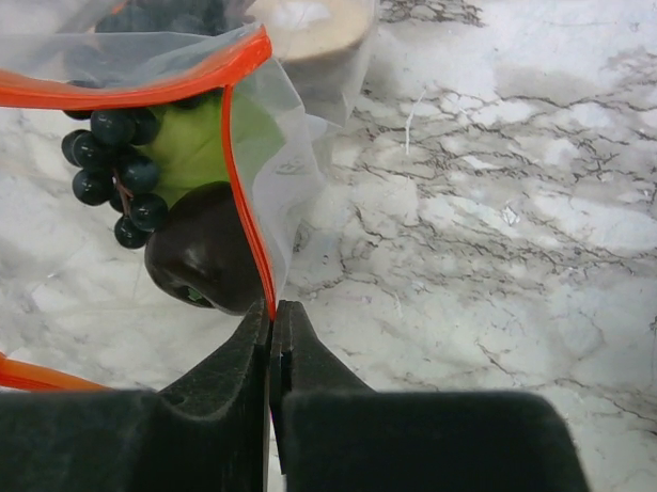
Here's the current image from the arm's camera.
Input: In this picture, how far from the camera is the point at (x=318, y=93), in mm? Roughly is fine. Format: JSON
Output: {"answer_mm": 261}
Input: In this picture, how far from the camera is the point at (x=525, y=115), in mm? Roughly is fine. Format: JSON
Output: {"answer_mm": 281}
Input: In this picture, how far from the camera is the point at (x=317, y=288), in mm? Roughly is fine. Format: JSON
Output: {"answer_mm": 304}
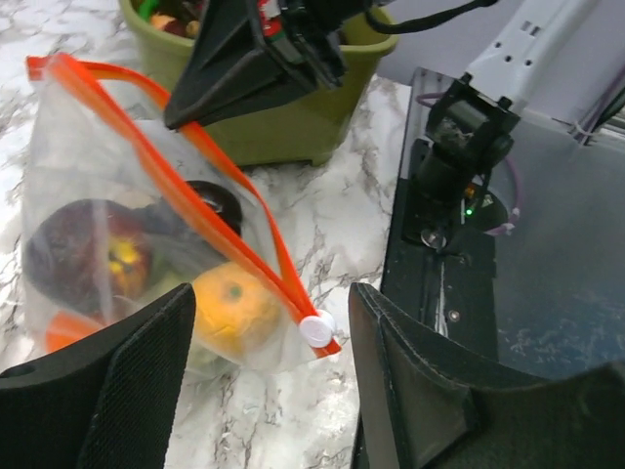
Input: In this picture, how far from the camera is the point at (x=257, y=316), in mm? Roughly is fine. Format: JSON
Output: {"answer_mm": 228}
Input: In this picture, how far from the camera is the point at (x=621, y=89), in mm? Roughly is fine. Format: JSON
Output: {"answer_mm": 666}
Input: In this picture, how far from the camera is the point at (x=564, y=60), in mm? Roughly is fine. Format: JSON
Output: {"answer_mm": 679}
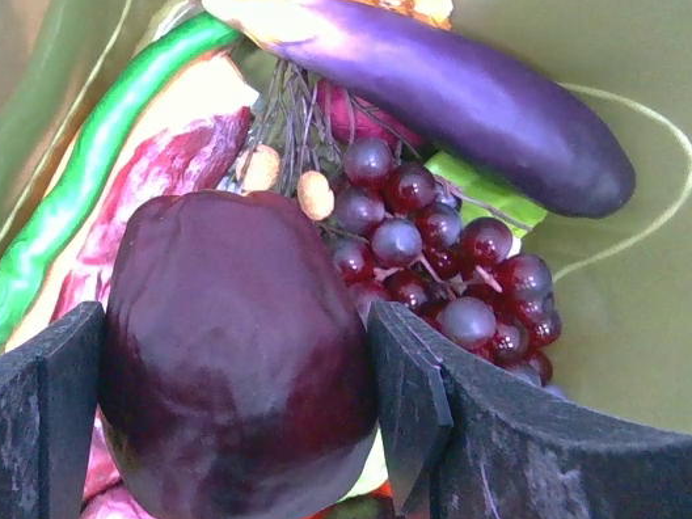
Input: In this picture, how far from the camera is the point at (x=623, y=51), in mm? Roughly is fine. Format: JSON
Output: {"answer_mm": 235}
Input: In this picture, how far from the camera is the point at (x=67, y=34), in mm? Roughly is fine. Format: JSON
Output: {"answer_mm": 212}
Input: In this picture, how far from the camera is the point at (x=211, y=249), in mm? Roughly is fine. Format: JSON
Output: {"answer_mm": 119}
